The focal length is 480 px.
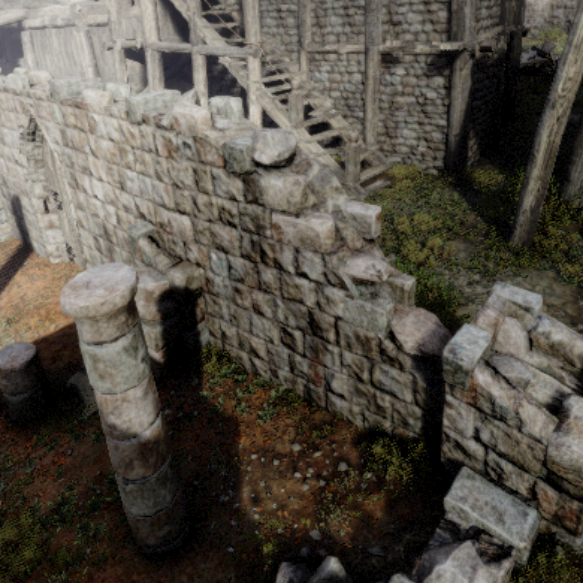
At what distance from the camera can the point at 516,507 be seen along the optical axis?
4548 millimetres

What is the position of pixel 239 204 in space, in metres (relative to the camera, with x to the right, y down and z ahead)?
(-0.66, -1.13, 6.00)

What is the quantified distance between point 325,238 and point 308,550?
10.3 ft

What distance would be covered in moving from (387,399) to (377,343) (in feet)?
2.61

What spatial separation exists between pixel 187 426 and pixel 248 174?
3.63 metres

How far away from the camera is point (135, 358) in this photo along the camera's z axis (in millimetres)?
4068

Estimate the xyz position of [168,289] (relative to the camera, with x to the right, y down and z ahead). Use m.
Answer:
(-1.90, -0.07, 7.39)

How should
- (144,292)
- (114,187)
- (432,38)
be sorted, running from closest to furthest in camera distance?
(144,292) < (114,187) < (432,38)

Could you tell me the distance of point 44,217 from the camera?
11.0 meters

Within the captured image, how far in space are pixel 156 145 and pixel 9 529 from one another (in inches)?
199

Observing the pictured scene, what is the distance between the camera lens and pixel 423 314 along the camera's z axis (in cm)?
558

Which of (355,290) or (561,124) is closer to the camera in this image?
(355,290)

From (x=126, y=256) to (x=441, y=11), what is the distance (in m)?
9.45

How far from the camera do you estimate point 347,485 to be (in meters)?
5.58

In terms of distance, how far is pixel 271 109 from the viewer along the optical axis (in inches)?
505

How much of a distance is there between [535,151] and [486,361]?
577 cm

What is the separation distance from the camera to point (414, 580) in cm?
412

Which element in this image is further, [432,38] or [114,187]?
[432,38]

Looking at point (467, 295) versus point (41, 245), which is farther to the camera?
point (41, 245)

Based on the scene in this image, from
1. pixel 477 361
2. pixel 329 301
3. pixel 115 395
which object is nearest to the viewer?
pixel 115 395

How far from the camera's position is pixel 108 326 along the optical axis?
3771 millimetres

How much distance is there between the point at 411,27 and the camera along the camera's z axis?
11633 mm

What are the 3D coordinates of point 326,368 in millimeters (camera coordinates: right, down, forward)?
(454, 964, 6376)
